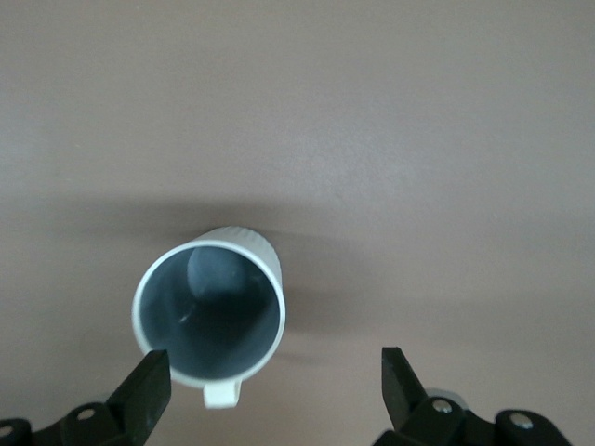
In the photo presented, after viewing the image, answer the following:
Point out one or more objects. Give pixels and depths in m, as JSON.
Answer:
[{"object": "cup", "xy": [211, 317], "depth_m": 0.276}]

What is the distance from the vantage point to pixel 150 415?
0.13 metres

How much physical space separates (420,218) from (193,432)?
0.841 ft

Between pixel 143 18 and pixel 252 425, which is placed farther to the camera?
pixel 252 425

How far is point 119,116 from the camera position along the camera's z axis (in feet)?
0.88

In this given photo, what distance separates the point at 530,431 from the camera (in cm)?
9.1

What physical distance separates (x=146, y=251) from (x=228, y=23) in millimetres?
182

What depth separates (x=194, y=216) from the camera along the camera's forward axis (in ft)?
0.91

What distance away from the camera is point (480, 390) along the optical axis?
0.30 metres

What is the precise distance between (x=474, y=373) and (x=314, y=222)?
18.6cm

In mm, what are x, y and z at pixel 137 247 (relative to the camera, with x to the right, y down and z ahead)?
(-127, 18, 279)

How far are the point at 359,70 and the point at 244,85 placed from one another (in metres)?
0.09

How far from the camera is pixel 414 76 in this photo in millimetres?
271

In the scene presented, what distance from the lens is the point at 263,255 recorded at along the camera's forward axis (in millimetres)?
230

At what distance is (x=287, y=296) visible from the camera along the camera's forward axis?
28.8 centimetres

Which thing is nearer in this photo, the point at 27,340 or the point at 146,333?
the point at 146,333

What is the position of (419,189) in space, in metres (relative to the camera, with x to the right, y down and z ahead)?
(0.094, -0.028, 0.281)

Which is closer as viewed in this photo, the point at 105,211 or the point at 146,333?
the point at 146,333
